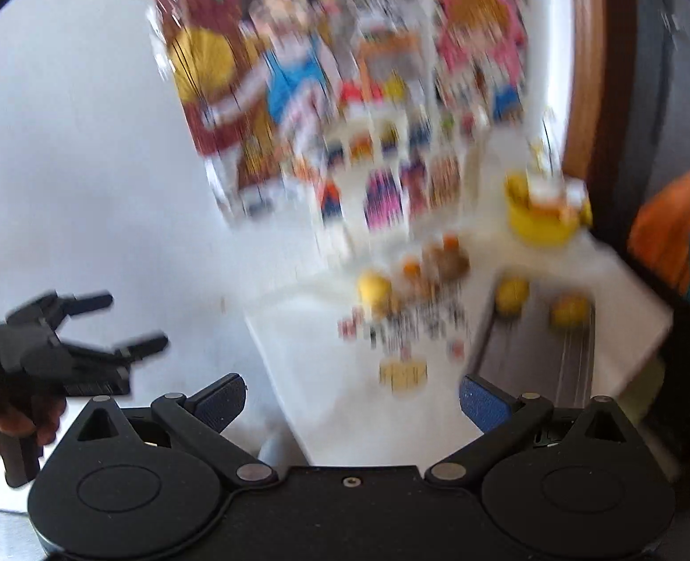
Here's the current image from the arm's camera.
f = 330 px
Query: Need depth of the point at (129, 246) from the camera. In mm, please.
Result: about 445 mm
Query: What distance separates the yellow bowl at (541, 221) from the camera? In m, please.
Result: about 0.578 m
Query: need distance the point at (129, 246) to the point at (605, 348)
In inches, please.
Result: about 31.9 in
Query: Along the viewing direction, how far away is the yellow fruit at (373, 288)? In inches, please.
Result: about 21.9 in
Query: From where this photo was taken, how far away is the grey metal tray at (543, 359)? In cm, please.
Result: about 45.2 cm
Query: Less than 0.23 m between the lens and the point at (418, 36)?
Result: no
